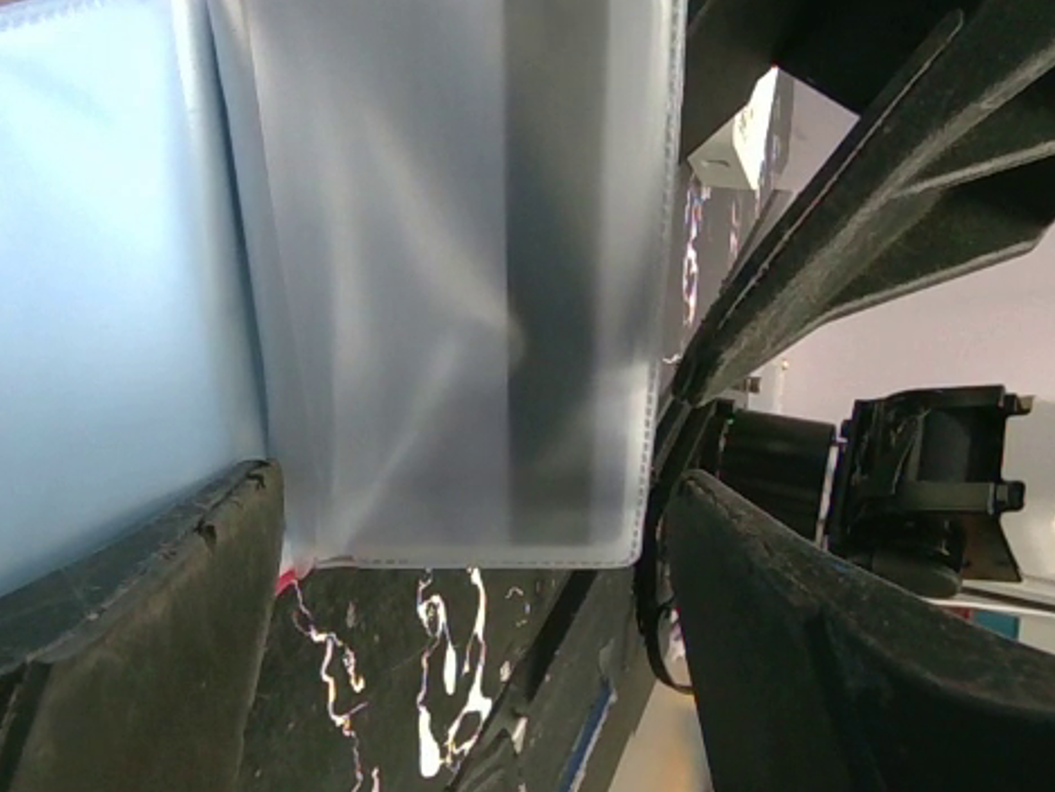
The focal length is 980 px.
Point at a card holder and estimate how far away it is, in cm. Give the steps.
Pixel: (449, 82)
Opposite edges: (248, 256), (660, 260)
Size in the image = sqrt((660 - 248)**2 + (260 - 256)**2) = 412 px
Physical size ~ 5.6 cm
Depth = focal length * physical size / size in the image = 980 * 5.6 / 412 = 13.3 cm
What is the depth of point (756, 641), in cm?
10.4
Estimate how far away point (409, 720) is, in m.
0.226
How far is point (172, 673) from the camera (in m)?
0.103
